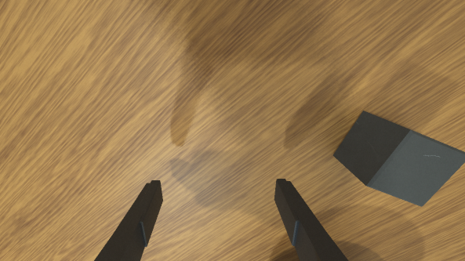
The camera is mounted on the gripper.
the cube side-to-side offset relative to the gripper: 9.3 centimetres right
point (155,70) offset left or right of the gripper: 4.1 centimetres left
distance, fingertips to point (372,71): 12.2 centimetres
sideways move to point (442,249): 19.4 centimetres right
jaw tips to point (155,70) forward along the tool axis: 3.2 centimetres
point (442,249) ahead of fingertips along the tool axis: 2.1 centimetres
